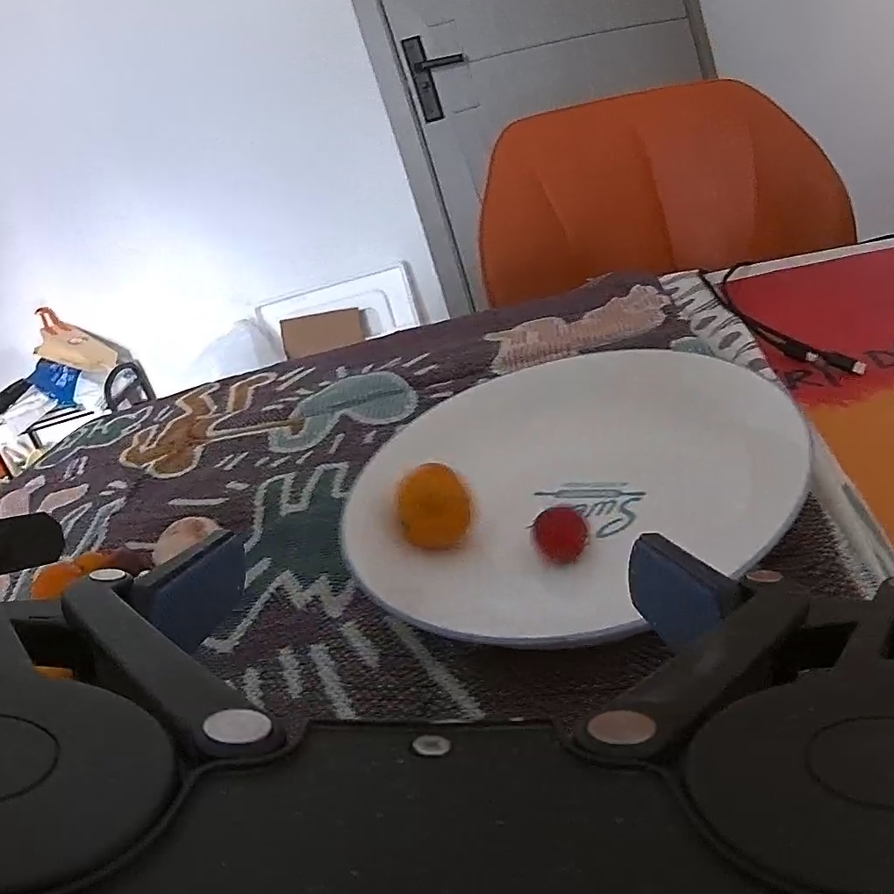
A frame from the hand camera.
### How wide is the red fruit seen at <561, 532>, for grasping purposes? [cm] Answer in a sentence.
The red fruit seen at <561, 532> is approximately 2.2 centimeters in width.

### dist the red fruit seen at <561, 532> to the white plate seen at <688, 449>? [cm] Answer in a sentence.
The white plate seen at <688, 449> lies at a distance from the red fruit seen at <561, 532> of about 8.3 centimeters.

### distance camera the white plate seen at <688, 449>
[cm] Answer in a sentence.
The camera sees the white plate seen at <688, 449> at a depth of 29.5 centimeters.

